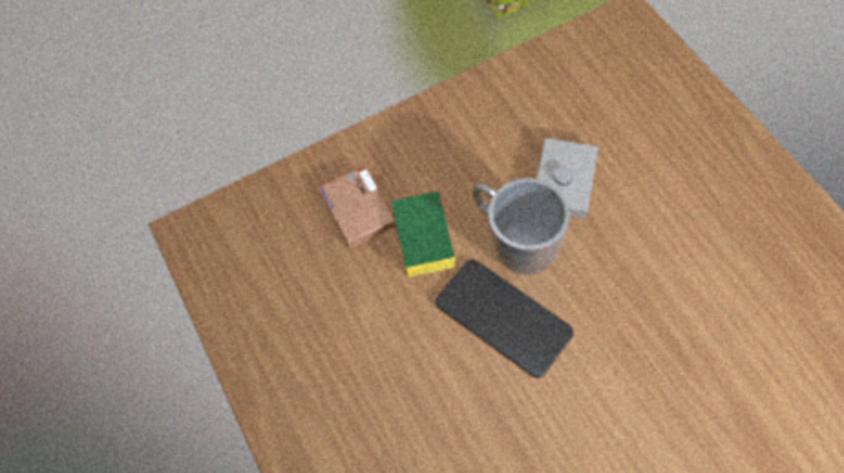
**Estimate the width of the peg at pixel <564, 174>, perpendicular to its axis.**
approximately 2.4cm

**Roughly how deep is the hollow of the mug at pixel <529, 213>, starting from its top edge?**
approximately 8.7cm

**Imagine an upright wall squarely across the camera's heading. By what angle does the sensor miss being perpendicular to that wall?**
approximately 27°

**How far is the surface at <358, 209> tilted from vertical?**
approximately 90°

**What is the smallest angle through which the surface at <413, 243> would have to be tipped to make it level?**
approximately 0°

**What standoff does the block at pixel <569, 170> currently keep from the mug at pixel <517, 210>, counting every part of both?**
approximately 1.3cm

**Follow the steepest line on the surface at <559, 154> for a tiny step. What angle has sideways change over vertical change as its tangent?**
approximately 90°

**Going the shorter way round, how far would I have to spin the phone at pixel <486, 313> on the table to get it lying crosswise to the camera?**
approximately 39°

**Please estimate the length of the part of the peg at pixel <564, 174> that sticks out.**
approximately 1.0cm

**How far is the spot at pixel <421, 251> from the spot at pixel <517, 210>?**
approximately 13.1cm

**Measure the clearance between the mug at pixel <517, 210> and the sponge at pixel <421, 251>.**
approximately 4.0cm

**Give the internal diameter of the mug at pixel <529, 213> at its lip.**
approximately 8.4cm

